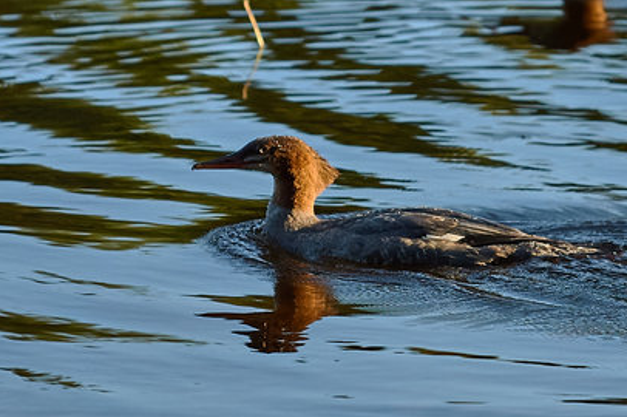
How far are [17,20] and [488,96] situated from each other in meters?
5.25

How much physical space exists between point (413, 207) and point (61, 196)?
97.5 inches

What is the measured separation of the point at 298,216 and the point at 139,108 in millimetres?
3376

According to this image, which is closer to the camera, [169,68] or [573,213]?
[573,213]

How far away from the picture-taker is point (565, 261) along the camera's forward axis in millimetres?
10547

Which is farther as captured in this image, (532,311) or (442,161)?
(442,161)

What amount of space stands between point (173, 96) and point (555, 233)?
4625 millimetres

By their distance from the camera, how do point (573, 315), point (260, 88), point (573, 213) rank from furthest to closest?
1. point (260, 88)
2. point (573, 213)
3. point (573, 315)

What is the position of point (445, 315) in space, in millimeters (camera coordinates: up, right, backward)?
(-576, 710, -9984)

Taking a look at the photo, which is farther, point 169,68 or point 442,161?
point 169,68

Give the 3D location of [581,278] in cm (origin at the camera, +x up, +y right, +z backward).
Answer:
(-39, 149, -1028)

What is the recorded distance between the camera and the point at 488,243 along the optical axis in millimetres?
10674

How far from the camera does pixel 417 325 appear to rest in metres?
9.85

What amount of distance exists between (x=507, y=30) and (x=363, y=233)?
658cm

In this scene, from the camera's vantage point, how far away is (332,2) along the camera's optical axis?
18007mm

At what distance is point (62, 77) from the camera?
1553 cm

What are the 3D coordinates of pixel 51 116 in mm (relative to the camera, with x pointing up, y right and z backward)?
(699, -2001, -14372)

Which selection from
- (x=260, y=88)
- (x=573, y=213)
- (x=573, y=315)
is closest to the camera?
(x=573, y=315)

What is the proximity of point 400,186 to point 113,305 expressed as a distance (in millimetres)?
2985

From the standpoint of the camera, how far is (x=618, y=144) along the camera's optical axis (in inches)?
516

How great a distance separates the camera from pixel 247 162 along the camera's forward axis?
11.7 m

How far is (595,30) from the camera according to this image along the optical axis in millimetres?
17392

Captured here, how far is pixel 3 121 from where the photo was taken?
14285 mm
